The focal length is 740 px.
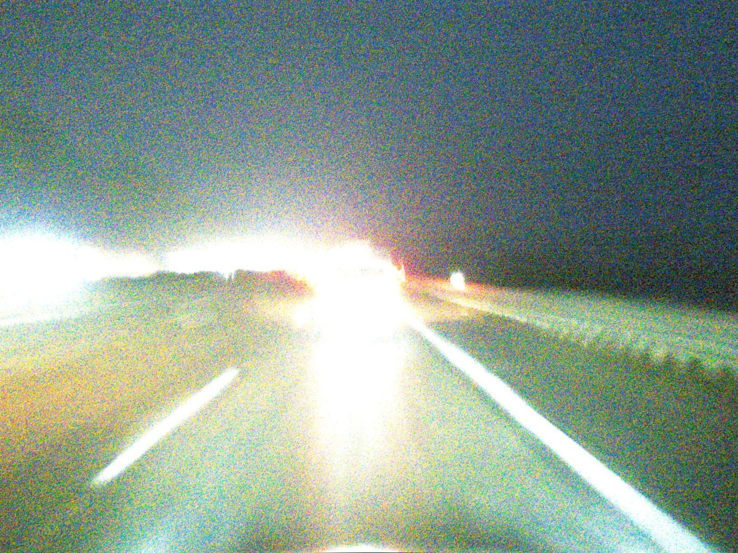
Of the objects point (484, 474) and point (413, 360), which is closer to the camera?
point (484, 474)

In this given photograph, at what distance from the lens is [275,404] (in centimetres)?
878

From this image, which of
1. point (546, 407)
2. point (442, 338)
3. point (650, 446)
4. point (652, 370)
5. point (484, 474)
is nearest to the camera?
point (484, 474)

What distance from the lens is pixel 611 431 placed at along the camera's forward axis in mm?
7608

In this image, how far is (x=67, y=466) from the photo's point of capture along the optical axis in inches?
230

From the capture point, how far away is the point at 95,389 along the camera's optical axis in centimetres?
977

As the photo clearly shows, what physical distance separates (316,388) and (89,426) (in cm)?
322

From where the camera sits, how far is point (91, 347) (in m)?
14.6

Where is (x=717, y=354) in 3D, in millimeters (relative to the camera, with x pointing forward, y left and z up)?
(11193, -5237, -1122)

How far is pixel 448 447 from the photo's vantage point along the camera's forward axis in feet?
22.1

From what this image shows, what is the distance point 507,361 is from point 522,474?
24.2 ft

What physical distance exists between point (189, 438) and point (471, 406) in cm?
347

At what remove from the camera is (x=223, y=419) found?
7.87 m

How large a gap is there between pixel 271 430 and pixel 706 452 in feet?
13.4

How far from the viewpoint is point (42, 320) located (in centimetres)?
2256

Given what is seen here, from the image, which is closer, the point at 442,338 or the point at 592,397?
the point at 592,397

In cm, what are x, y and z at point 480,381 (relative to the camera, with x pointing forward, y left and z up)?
(1119, -167, -150)

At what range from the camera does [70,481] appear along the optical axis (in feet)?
18.5

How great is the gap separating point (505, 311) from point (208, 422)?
20.8 m

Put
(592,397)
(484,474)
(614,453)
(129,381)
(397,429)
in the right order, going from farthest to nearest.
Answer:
(129,381) → (592,397) → (397,429) → (614,453) → (484,474)

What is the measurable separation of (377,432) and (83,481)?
2.84 metres

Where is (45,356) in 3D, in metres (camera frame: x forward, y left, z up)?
(13.03, 5.66, -1.33)

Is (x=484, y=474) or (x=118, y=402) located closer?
(x=484, y=474)
